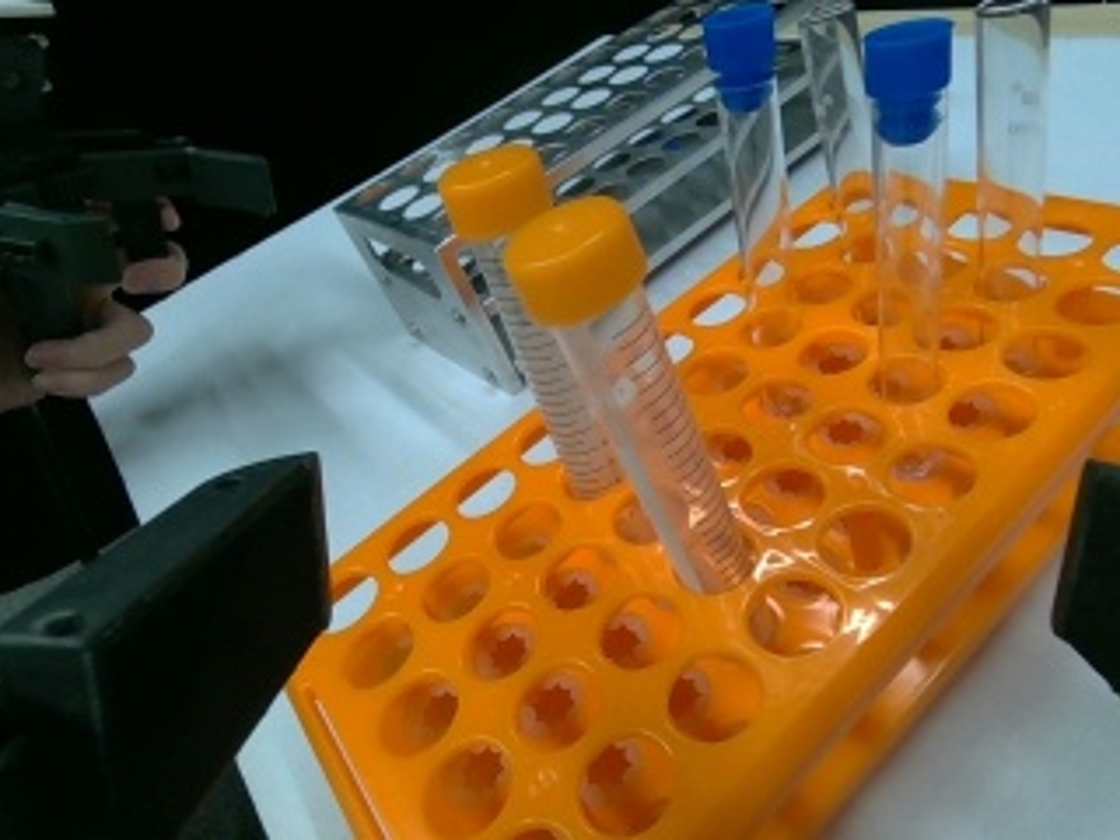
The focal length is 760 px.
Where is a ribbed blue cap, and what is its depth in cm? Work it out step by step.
Pixel: (750, 47)
Opposite edges: (708, 56), (775, 56)
Size in pixels = 775 - 708 = 67 px
True size ≈ 1.5 cm
Distance from the camera = focal length · true size / size in pixels = 760 · 1.5 / 67 = 17.0 cm
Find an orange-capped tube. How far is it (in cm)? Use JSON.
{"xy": [572, 253], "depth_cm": 11.0}
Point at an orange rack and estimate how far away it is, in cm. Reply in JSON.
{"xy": [547, 698], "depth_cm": 15.8}
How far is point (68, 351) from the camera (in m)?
0.33
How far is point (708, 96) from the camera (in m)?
0.36
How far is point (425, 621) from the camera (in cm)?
17.9
